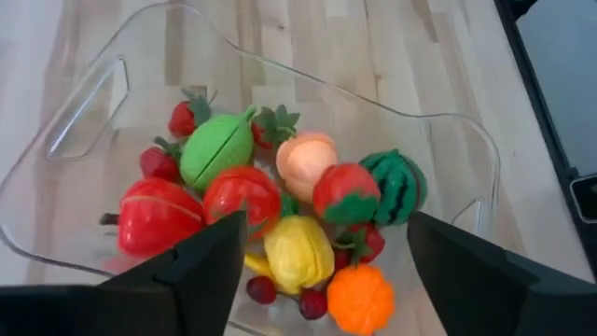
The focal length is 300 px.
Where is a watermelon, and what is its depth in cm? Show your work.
Pixel: (396, 184)
Opposite edges: (389, 151), (403, 223)
Size in the image = √((403 − 389)² + (223 − 151)²) = 73 px
Real size ≈ 5.8 cm
Depth = focal length × real size / size in the image = 300 × 5.8 / 73 = 23.8 cm
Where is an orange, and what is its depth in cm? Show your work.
Pixel: (359, 300)
Opposite edges: (328, 302), (394, 298)
Size in the image = √((394 − 328)² + (302 − 298)²) = 66 px
Real size ≈ 5.0 cm
Depth = focal length × real size / size in the image = 300 × 5.0 / 66 = 22.7 cm
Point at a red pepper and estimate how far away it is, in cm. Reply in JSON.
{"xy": [158, 215], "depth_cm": 20.4}
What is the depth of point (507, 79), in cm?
35.6
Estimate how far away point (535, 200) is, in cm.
30.9
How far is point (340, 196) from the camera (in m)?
0.218
